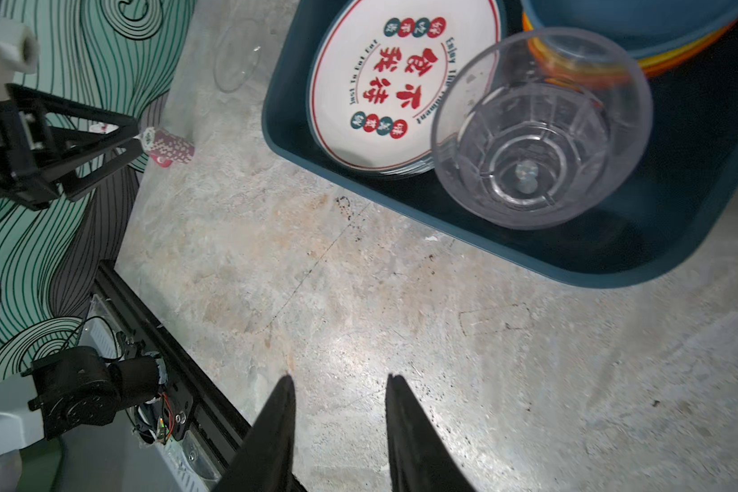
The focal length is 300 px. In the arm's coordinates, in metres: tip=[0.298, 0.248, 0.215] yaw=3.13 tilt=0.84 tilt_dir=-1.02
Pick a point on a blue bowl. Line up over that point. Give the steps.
Blue bowl: at (654, 2)
Where the gripper would land: (457, 324)
Error right in the picture ≈ 0.141 m
Error up in the picture ≈ 0.185 m
Picture right, in the arm's axes = (cos(yaw), sin(yaw)) = (cos(3.13), sin(3.13)) = (-1.000, 0.012)
Picture up, in the arm's axes = (-sin(yaw), cos(yaw)) = (-0.012, -1.000)
Move = error right × picture right + error up × picture up = 0.141 × (-1.000, 0.012) + 0.185 × (-0.012, -1.000) = (-0.143, -0.183) m
New position = tip + move = (0.298, 0.248) + (-0.143, -0.183) = (0.155, 0.065) m
Distance to move = √((-0.143)² + (-0.183)²) = 0.232 m
Lined up already (within 0.02 m)? 0.232 ≥ 0.02, so no
